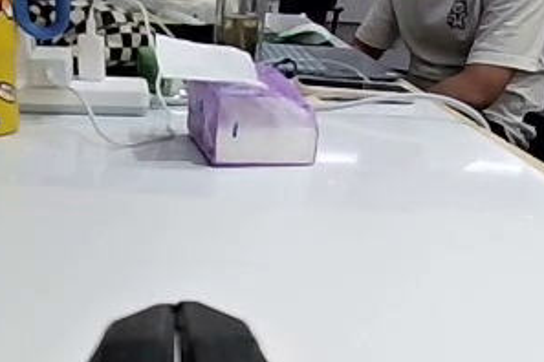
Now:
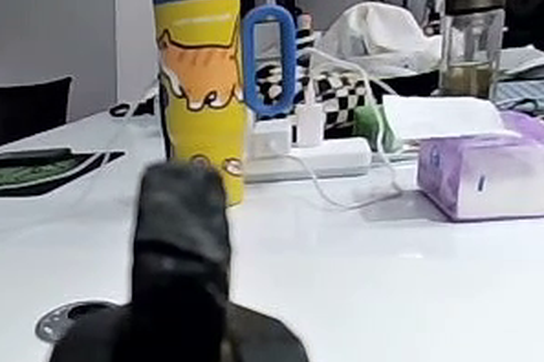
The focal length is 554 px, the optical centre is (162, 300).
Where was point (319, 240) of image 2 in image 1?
[90, 177]
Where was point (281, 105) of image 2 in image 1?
[54, 29]
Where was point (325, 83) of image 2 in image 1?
[108, 15]
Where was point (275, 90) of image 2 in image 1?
[54, 14]
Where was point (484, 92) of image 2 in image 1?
[251, 47]
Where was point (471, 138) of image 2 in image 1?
[228, 84]
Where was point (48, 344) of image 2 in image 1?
out of view
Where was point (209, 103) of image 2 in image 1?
out of view
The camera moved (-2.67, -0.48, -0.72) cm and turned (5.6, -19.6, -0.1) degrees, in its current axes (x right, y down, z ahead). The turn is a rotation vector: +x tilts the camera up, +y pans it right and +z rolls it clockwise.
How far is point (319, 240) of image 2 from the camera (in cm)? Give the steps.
Match in image 1: (90, 177)
Lens distortion: small
Without the rotation = (90, 177) rotated by (-5.6, 19.6, 0.1) degrees = (282, 232)
Parallax in x = 282 - 319 = -37 px
Pixels from centre = 282 - 162 = 120 px
Depth = (focal length * move right - pixels from centre * move ahead) / parallax = (554 * (-2.67) - 120 * (-0.72)) / (-37) = (-1479.18 - (-86.4)) / (-37) = -1392.78 / (-37) = 37.6 cm
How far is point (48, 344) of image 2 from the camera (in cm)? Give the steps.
Match in image 1: out of view, so can't triangulate
Depth by eye ~ 29.0 cm
